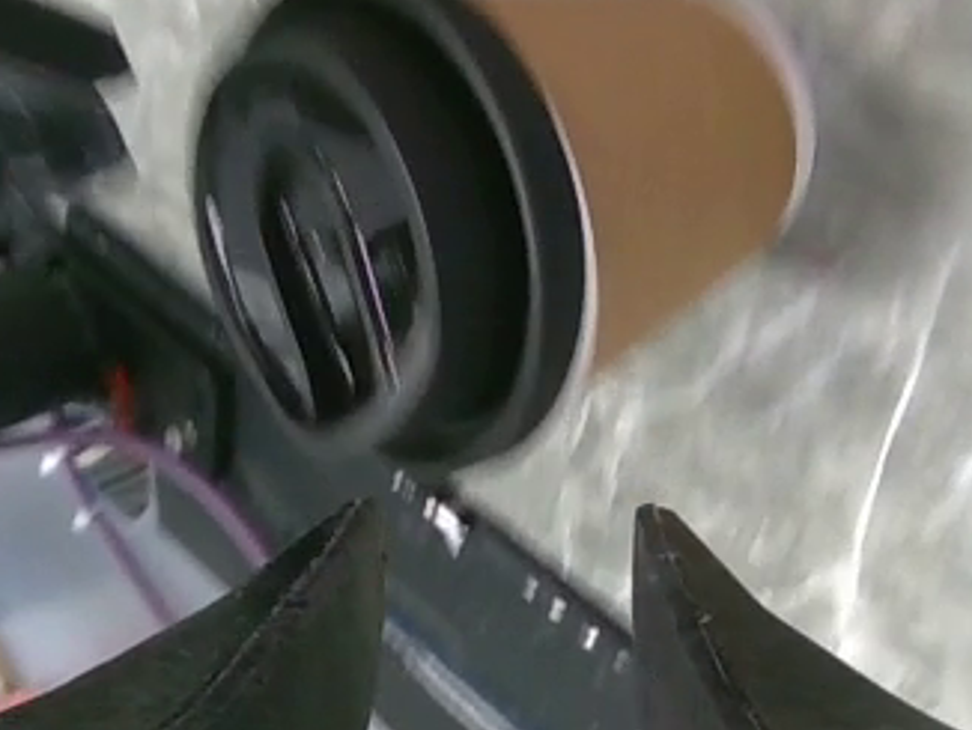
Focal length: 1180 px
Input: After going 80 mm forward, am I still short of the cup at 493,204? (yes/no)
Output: no
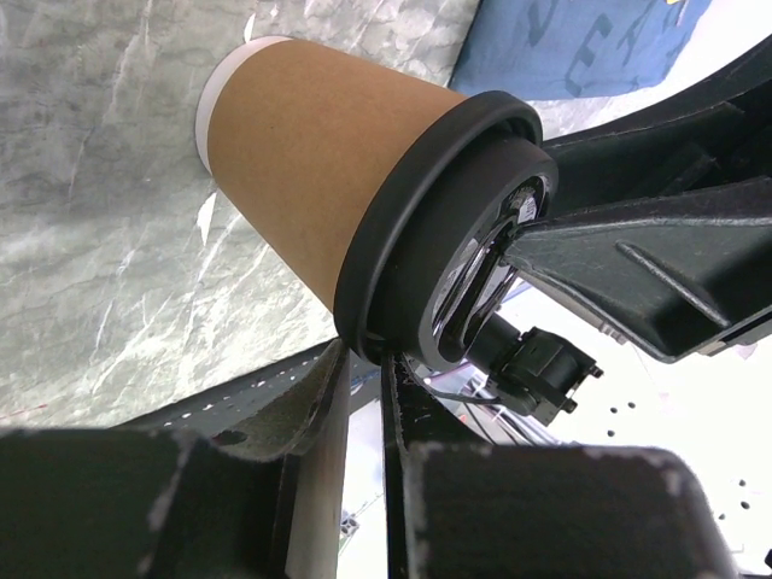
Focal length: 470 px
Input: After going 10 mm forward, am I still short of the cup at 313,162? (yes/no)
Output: yes
